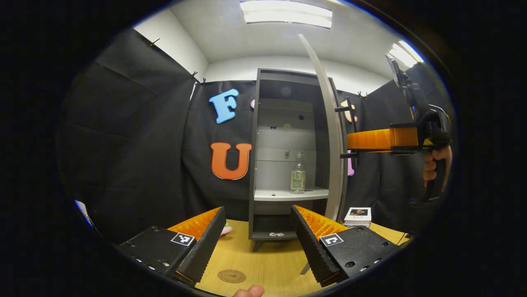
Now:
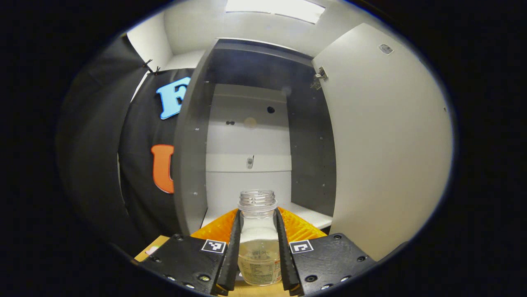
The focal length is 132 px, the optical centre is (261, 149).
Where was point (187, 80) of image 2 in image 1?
[235, 92]
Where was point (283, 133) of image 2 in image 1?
[310, 135]
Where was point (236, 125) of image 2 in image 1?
[277, 129]
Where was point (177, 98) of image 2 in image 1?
[228, 106]
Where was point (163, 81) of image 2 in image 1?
[212, 91]
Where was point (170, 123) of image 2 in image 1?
[225, 126]
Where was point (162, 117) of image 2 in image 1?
[217, 121]
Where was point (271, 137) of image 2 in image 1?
[302, 137]
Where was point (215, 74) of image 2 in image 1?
[260, 93]
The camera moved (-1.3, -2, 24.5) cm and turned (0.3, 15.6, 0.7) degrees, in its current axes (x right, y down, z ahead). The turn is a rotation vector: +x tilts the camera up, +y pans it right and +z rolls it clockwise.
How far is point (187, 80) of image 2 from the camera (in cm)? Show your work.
In image 1: (235, 92)
Lens distortion: too large to triangulate
Depth by eye: about 67.1 cm
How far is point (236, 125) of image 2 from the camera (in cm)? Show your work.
In image 1: (277, 129)
Lens distortion: small
Corrected for the turn = (277, 129) rotated by (-0.3, -15.6, -0.7) degrees = (241, 130)
Shift in x = 241 - 236 = 5 px, too small to triangulate
Depth by eye: about 49.9 cm
